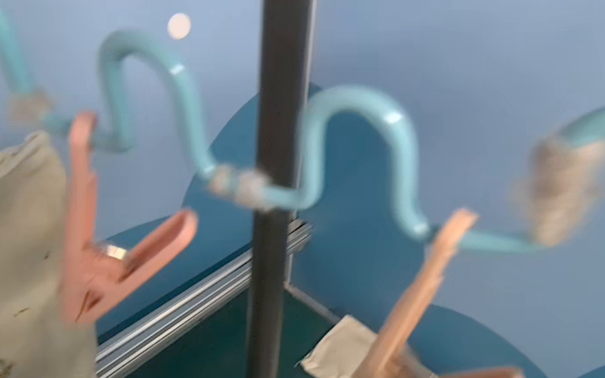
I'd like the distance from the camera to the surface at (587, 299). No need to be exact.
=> 45cm
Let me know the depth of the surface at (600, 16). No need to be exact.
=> 35cm
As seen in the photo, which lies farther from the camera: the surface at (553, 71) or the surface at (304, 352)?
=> The surface at (304, 352)
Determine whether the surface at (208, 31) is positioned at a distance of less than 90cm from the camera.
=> Yes
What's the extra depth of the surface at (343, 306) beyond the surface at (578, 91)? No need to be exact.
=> 35cm
